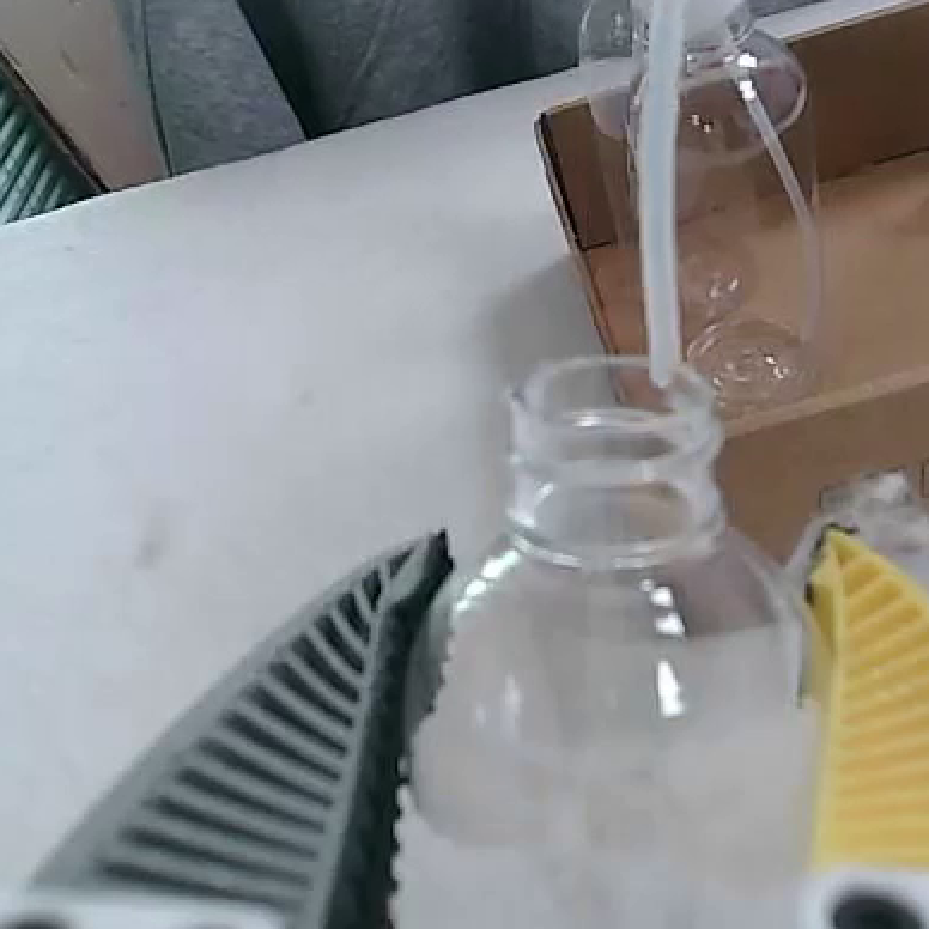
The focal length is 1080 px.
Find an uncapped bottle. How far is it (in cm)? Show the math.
Pixel: (602, 712)
Endpoints: (424, 636), (809, 656)
Apparent size = sqrt((809 - 424)^2 + (656 - 636)^2) = 386 px
Physical size: about 4.2 cm
Depth = focal length * physical size / apparent size = 1080 * 4.2 / 386 = 11.8 cm
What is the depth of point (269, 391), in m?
0.34
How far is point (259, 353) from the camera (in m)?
0.35
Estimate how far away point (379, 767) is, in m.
0.10
